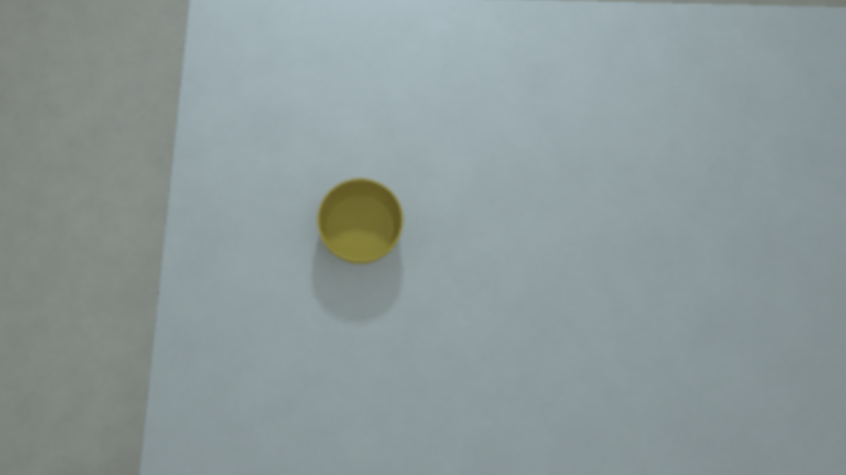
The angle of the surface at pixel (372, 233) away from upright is 90 deg.
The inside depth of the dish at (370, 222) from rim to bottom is 1.5 inches.
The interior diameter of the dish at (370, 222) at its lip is 3.9 inches.
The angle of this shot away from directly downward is 16 deg.
